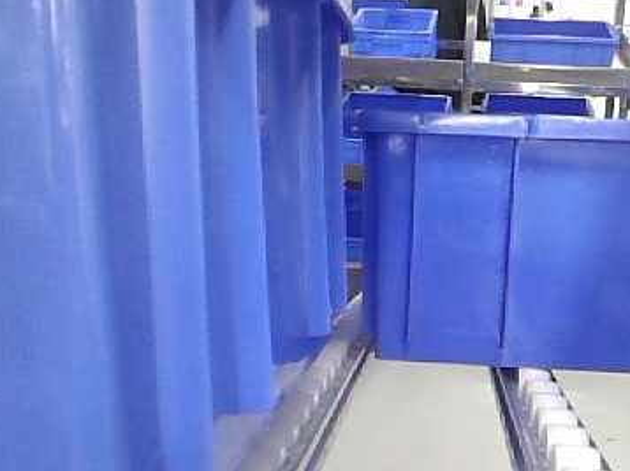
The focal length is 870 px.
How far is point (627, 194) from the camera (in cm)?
58.5
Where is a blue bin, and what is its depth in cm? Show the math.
Location: (599, 245)
Edge pixels: (611, 369), (623, 122)
Span in the image = sqrt((623 - 611)**2 + (369 - 122)**2) = 247 px
Real span ~ 17.0 cm
Distance = focal length * real span / span in the image = 870 * 17.0 / 247 = 59.9 cm
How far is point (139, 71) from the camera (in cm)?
21.7
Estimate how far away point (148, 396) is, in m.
0.227
